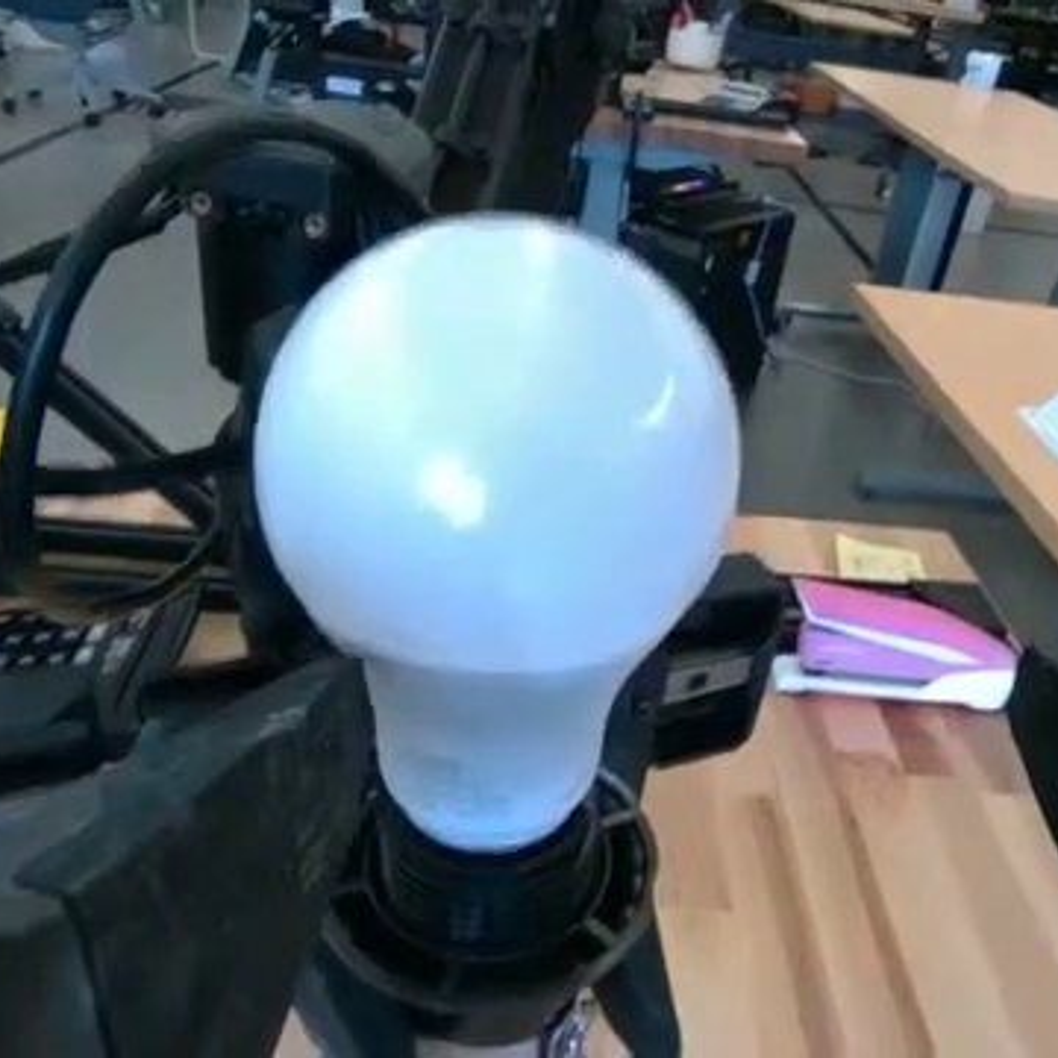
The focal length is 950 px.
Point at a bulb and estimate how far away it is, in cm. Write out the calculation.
Position in the image: (498, 445)
Edge pixels: (263, 394), (669, 625)
Size in pixels = √((669 − 263)² + (625 − 394)²) = 467 px
Physical size ≈ 5.5 cm
Depth = focal length × physical size / size in pixels = 950 × 5.5 / 467 = 11.2 cm
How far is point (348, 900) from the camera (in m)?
0.158
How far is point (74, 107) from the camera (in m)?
4.047
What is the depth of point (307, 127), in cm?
20.3
